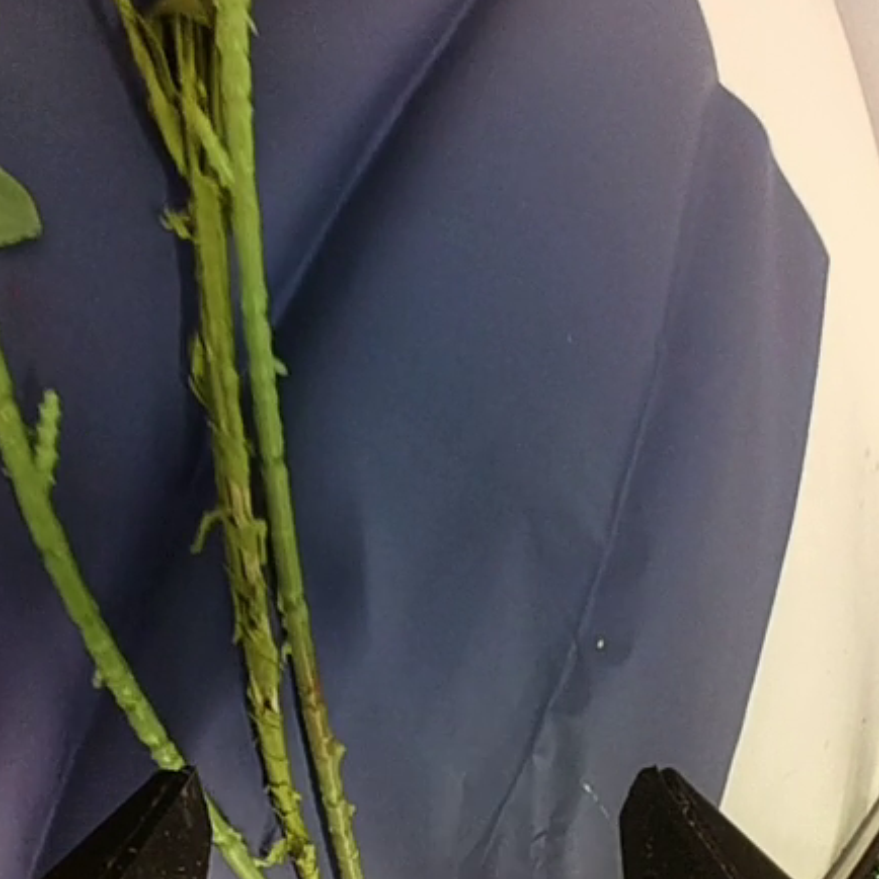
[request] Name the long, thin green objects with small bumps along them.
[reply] Plant stems
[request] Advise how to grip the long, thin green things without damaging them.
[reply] Close the gripper gently around them, since squeezing too hard could crush or snap them.
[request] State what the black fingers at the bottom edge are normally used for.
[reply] Gripping and holding objects
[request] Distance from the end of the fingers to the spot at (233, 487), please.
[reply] 0.069 m.
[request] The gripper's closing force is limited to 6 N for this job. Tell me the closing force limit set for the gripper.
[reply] The gripper's closing force is limited to 6 N.
